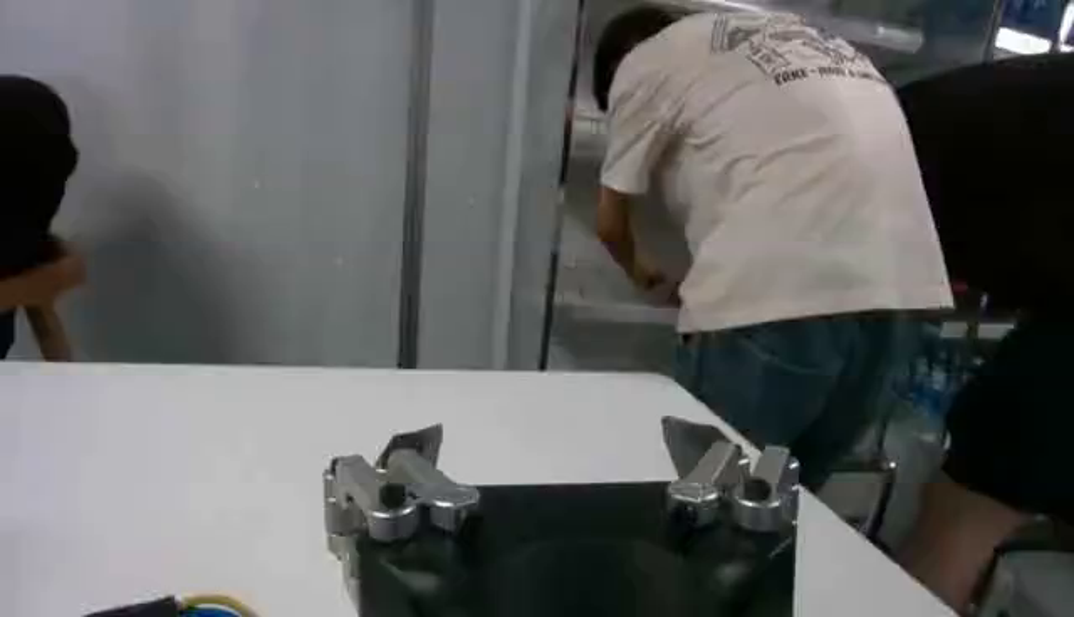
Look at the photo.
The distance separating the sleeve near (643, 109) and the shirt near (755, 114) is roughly 21.1cm.
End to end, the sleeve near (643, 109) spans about 19.2cm.
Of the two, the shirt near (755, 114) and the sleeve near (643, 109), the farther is the sleeve.
